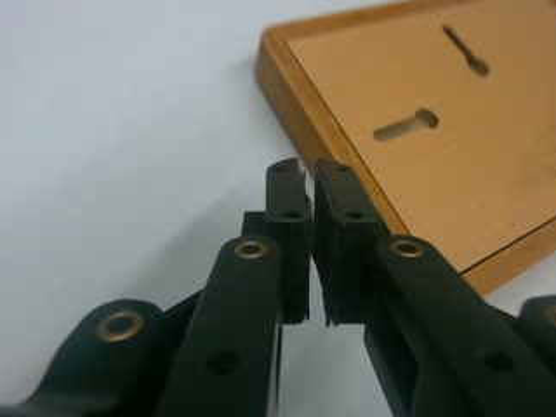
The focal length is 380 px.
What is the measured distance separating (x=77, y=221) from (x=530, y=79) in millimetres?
204

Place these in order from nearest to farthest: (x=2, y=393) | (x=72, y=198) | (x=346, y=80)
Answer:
(x=2, y=393)
(x=72, y=198)
(x=346, y=80)

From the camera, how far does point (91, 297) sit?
0.375 ft

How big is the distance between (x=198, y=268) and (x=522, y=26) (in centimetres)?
19.9

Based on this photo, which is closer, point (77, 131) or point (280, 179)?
point (280, 179)

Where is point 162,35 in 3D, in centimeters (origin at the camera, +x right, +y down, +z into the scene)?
(-5.1, -7.7, 16.8)

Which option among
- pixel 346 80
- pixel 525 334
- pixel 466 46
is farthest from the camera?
pixel 466 46

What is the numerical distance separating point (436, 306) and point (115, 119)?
131mm

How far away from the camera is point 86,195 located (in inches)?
5.04

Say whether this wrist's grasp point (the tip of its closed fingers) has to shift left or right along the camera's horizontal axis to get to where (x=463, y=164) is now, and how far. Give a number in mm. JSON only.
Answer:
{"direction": "right", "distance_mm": 67}

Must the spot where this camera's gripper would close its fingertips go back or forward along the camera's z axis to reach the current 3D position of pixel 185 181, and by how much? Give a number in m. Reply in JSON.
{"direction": "forward", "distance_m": 0.030}

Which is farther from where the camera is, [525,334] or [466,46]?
[466,46]

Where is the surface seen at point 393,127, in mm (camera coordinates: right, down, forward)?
(45, -31, 146)

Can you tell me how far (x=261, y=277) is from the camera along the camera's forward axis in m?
0.069

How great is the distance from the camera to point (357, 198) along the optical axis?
0.090m

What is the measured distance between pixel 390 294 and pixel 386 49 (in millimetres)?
131

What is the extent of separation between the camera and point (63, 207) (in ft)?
0.409

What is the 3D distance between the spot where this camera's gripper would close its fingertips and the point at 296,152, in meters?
0.049

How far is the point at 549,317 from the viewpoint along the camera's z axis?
6.1cm

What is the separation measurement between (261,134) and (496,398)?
0.126 metres

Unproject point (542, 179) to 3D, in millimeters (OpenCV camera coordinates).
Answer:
(110, -12, 154)

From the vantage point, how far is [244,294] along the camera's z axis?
64mm

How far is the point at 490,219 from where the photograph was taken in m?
0.136

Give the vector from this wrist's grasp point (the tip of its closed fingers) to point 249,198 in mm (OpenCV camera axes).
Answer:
(-17, 1, 32)

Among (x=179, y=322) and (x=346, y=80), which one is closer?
(x=179, y=322)

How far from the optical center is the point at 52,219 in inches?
4.81

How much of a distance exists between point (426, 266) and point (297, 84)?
9.1 cm
